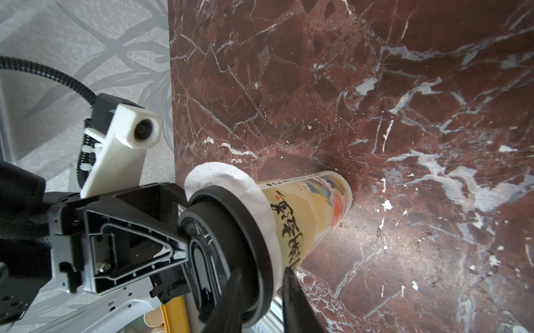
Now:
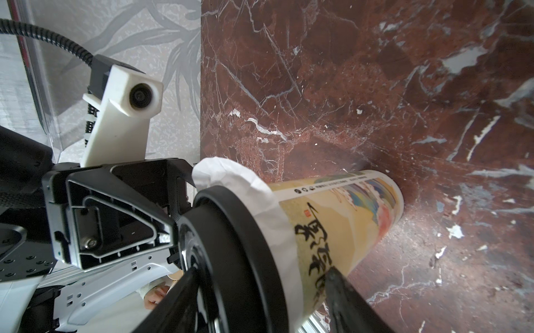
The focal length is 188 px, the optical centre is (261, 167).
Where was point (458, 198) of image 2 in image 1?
[383, 180]
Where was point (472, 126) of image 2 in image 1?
[380, 128]
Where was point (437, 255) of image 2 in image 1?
[380, 227]
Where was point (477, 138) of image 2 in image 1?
[385, 136]
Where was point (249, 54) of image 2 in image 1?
[217, 90]
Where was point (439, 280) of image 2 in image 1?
[385, 247]
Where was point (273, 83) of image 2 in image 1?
[241, 112]
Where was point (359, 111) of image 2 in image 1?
[309, 127]
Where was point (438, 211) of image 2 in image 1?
[374, 192]
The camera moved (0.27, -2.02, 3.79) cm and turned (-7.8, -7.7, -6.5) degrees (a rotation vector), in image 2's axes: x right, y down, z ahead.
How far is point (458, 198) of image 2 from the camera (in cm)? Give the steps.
Match in image 1: (383, 180)
Lens distortion: small
Without the rotation = (383, 180) rotated by (7.8, 7.7, 6.5) degrees = (421, 171)
Parallax in x = 421 − 458 = -37 px
Pixels from centre = 421 − 261 = 160 px
Depth = (focal length × move right − pixels from centre × move ahead) / parallax = (188 × 0.27 − 160 × 3.79) / (-37) = (50.76 − 606.4) / (-37) = -555.64 / (-37) = 15.0 cm
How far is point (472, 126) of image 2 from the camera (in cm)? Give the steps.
Match in image 1: (380, 128)
Lens distortion: small
Without the rotation = (380, 128) rotated by (7.8, 7.7, 6.5) degrees = (430, 112)
Parallax in x = 430 − 472 = -42 px
Pixels from centre = 430 − 261 = 169 px
Depth = (focal length × move right − pixels from centre × move ahead) / parallax = (188 × 0.27 − 169 × 3.79) / (-42) = (50.76 − 640.51) / (-42) = -589.75 / (-42) = 14.0 cm
